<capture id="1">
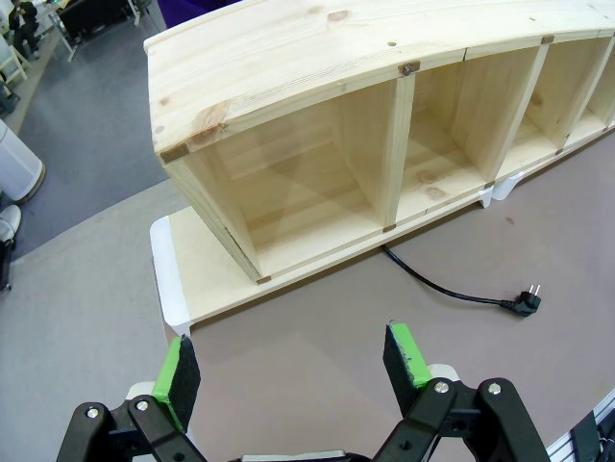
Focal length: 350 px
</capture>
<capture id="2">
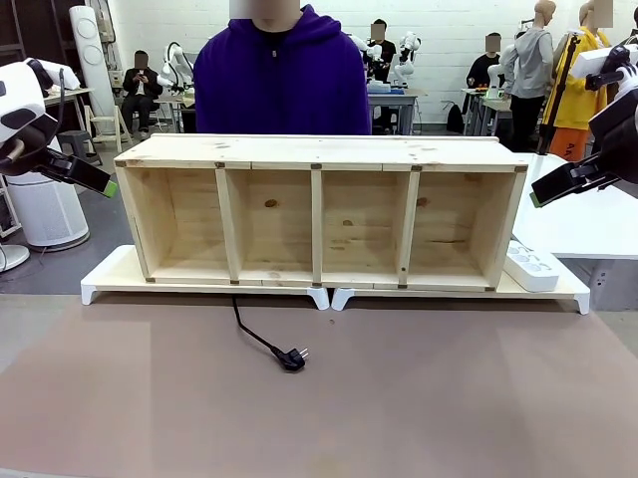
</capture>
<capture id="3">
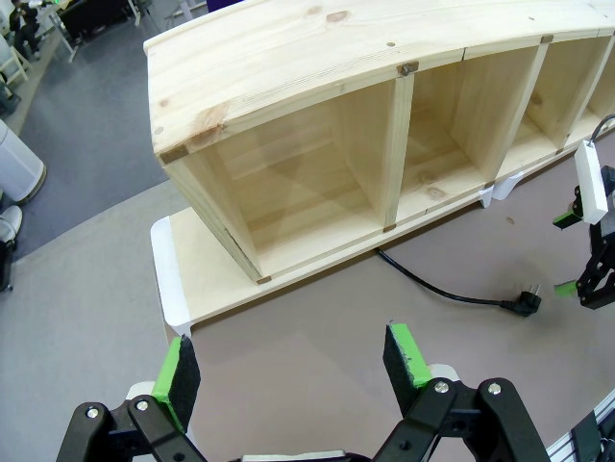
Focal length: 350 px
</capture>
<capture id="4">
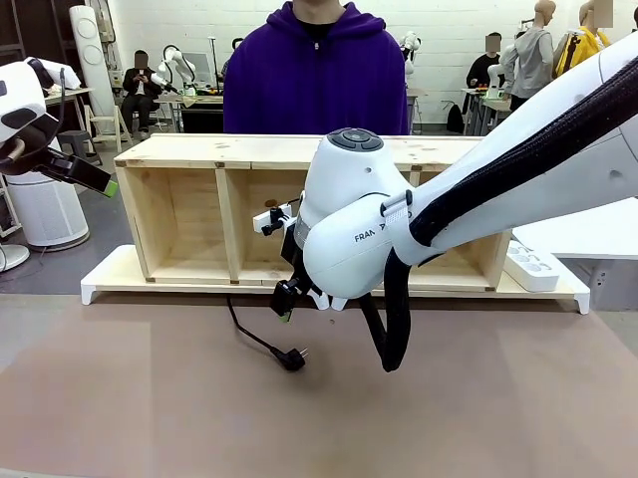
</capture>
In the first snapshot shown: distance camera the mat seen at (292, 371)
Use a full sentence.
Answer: The distance between the camera and the mat seen at (292, 371) comes out to 468 millimeters.
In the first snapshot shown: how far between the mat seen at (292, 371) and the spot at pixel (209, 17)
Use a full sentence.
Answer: The actual distance between the mat seen at (292, 371) and the spot at pixel (209, 17) is close to 467 millimeters.
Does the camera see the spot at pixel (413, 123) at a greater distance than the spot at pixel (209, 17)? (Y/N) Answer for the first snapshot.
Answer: Y
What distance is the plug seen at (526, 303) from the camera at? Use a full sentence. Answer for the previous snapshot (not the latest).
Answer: The estimated depth of the plug seen at (526, 303) from the camera is 432 millimeters.
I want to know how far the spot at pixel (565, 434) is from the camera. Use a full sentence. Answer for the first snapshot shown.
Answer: The depth at the spot at pixel (565, 434) is 351 millimeters.
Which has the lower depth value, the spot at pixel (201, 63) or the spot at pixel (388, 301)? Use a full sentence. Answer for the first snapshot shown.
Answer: Out of the spot at pixel (201, 63) and the spot at pixel (388, 301), closest to the camera is the spot at pixel (201, 63).
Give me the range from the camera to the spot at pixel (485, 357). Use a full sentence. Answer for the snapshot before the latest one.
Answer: Measured from the camera, the spot at pixel (485, 357) is 432 millimeters away.
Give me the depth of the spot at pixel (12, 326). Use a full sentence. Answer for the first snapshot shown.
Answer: The distance between the camera and the spot at pixel (12, 326) comes out to 1292 millimeters.
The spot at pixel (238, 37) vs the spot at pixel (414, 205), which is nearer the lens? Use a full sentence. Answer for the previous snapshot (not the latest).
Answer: Between the spot at pixel (238, 37) and the spot at pixel (414, 205), the one that comes first in depth is the spot at pixel (238, 37).
